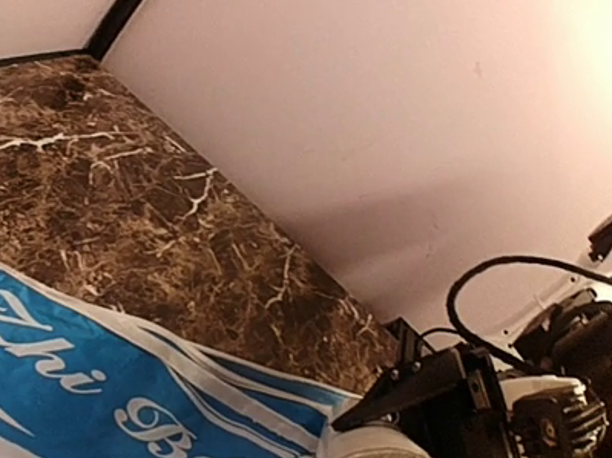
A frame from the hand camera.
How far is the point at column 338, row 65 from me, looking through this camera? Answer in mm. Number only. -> 806
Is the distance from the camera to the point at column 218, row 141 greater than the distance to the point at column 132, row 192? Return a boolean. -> True
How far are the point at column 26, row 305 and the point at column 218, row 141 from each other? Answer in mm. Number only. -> 568
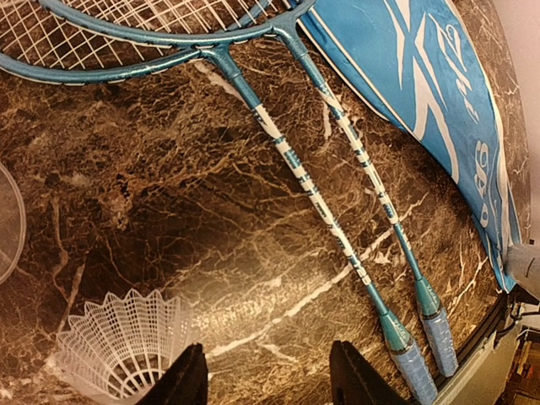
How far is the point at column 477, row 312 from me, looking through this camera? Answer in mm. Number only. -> 338
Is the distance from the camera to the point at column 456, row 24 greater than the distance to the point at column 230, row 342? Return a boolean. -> True
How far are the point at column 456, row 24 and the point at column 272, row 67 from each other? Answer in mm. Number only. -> 257
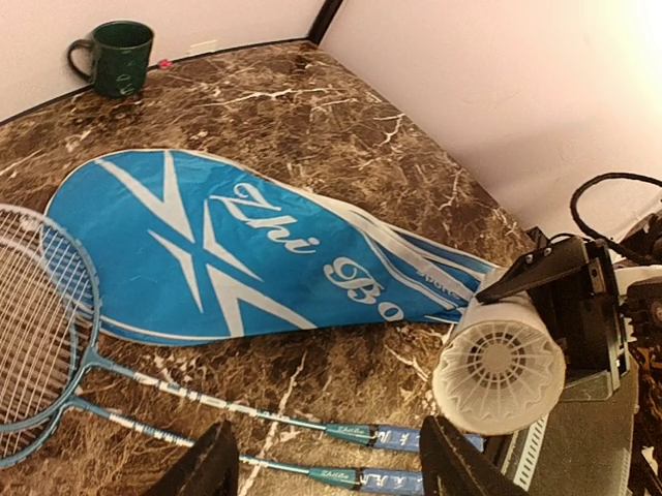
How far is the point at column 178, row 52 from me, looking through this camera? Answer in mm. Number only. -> 522
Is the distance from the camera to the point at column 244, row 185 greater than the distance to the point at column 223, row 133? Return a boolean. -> False
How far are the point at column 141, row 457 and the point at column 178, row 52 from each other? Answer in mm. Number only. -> 601
